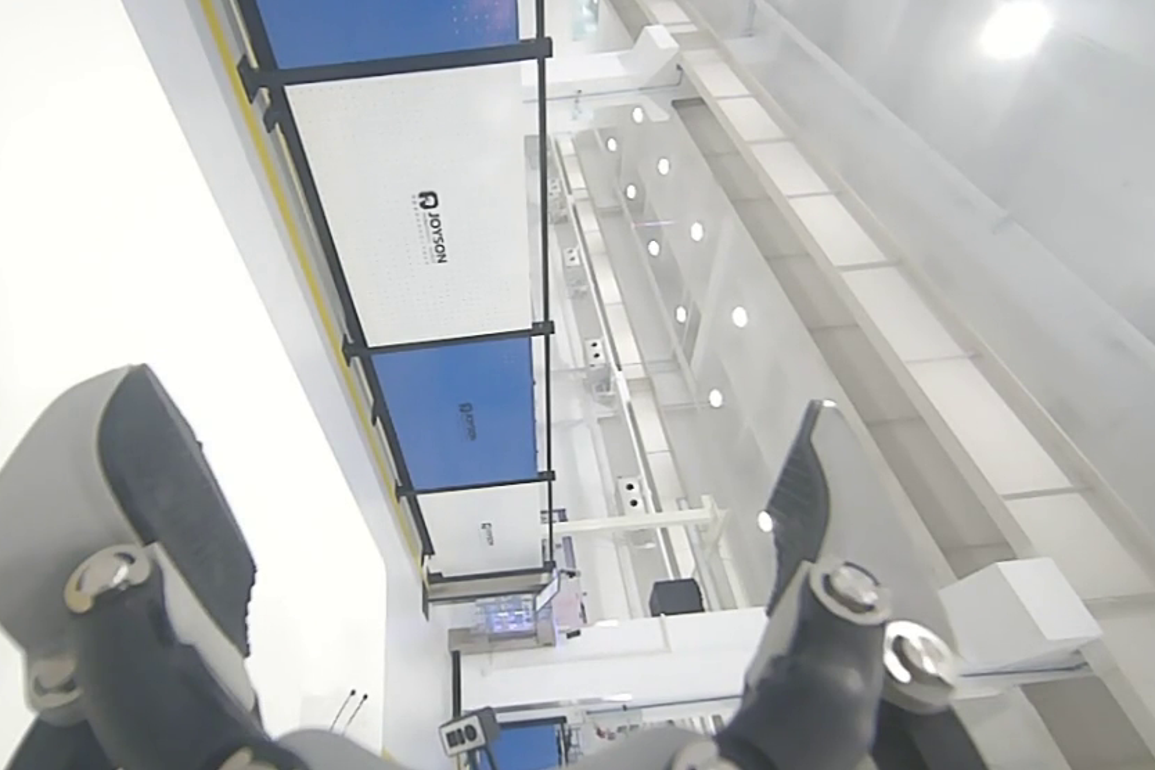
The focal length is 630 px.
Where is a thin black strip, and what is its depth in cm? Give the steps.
Position in the image: (417, 63)
Opposite edges: (249, 83), (551, 46)
Apparent size = sqrt((551 - 249)^2 + (83 - 46)^2) = 304 px
Real size ≈ 101.2 cm
Depth = focal length * real size / apparent size = 630 * 101.2 / 304 = 209.7 cm
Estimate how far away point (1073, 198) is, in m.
2.557
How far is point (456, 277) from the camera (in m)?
2.598
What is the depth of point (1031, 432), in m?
2.883
